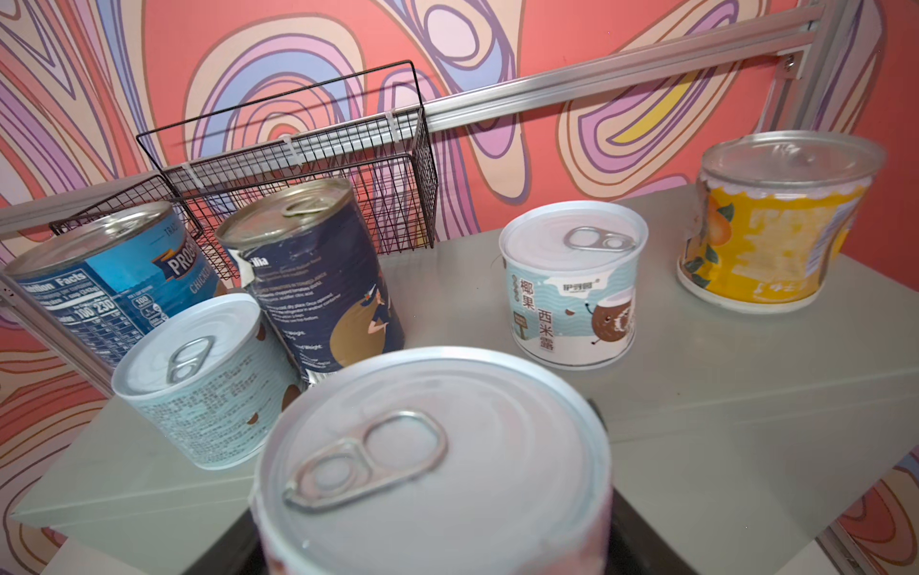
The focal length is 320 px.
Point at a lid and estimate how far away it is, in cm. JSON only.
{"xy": [796, 158], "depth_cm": 15.8}
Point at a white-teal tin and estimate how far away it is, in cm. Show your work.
Position in the image: (572, 246)
Edge pixels: (573, 201), (573, 369)
Apparent size = 369 - 201 = 168 px
Actual size: about 9.3 cm
Depth = focal length * actual size / apparent size = 320 * 9.3 / 168 = 17.7 cm
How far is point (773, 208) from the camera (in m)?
0.151
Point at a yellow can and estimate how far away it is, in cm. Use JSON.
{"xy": [783, 184], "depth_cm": 14.6}
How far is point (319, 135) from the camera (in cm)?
39.7
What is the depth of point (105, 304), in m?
0.189
